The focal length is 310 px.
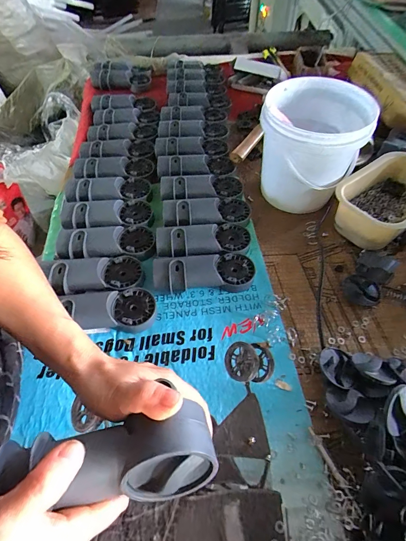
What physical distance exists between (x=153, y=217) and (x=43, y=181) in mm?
765

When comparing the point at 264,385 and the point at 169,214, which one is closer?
the point at 264,385

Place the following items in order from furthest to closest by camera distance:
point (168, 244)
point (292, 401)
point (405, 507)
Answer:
1. point (168, 244)
2. point (292, 401)
3. point (405, 507)

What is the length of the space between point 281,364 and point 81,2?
2775mm

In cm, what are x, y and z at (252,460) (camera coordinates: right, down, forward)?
(5.9, 22.7, 36.4)

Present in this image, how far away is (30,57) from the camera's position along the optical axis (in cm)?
181.0

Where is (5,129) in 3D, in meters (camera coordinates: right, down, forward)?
(-0.856, -0.615, 1.328)

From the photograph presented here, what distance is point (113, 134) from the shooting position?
2.345 feet

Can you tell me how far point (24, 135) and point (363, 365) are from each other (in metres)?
1.505

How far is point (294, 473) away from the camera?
360 mm

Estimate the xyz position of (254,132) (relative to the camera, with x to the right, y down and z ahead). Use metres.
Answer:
(0.124, -0.331, 0.734)

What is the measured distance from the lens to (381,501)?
32.4 centimetres

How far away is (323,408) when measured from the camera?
39.7 cm

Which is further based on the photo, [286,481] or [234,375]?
[234,375]

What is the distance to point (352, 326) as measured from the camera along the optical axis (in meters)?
0.466

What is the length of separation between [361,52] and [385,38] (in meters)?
0.150

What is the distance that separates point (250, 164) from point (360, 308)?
15.71 inches

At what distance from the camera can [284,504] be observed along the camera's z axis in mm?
343

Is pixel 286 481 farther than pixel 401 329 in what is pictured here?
No

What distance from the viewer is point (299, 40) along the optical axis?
1.062m

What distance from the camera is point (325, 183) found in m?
0.526

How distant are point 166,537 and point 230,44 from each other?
1369 millimetres

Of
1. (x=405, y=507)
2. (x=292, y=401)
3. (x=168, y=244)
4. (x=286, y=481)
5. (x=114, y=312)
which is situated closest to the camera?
(x=405, y=507)
